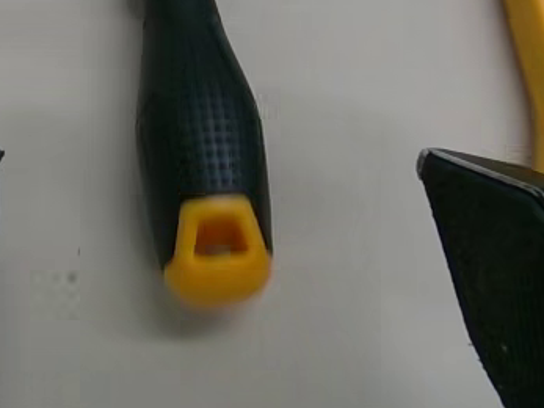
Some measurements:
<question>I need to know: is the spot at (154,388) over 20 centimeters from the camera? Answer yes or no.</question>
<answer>no</answer>
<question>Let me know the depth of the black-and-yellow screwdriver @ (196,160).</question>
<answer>~11.5 centimeters</answer>
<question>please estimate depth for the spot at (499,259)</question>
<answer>~8.4 centimeters</answer>
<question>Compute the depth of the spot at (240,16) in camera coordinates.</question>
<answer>~13.8 centimeters</answer>
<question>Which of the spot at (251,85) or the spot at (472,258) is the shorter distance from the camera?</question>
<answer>the spot at (472,258)</answer>
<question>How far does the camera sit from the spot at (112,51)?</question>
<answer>~13.2 centimeters</answer>
